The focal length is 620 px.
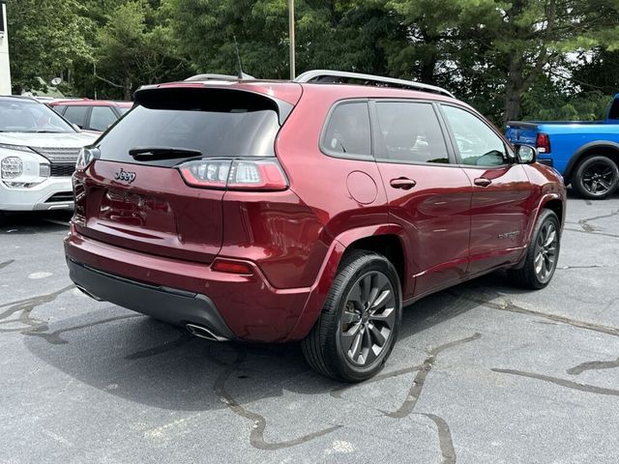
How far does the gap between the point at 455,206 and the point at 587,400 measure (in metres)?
1.44

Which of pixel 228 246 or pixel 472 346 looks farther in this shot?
pixel 472 346

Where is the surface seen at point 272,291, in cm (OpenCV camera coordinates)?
(-18, 29, 305)

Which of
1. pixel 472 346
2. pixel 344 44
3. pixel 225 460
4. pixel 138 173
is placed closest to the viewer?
pixel 225 460

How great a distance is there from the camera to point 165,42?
119 ft

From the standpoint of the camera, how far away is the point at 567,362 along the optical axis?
155 inches

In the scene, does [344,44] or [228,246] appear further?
[344,44]

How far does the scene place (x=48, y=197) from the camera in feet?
24.7

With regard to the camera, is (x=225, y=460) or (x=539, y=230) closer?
(x=225, y=460)

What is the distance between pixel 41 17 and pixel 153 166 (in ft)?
96.4

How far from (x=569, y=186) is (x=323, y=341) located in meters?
10.6

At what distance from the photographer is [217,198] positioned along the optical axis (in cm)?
300

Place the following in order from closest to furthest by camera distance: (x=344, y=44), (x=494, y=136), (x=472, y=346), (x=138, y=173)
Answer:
1. (x=138, y=173)
2. (x=472, y=346)
3. (x=494, y=136)
4. (x=344, y=44)

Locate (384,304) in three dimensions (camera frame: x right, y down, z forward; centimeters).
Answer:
(44, 43, 369)

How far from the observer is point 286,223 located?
306cm

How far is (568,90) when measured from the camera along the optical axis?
19.0 m

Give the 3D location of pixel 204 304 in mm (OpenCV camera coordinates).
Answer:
(-509, 349, 3016)

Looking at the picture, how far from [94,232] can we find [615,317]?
3885 millimetres

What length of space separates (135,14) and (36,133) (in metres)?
31.3

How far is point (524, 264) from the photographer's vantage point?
17.6 feet

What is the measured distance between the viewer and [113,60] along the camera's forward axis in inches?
1507

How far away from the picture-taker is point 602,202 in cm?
1102

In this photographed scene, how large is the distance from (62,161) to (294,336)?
5569 mm
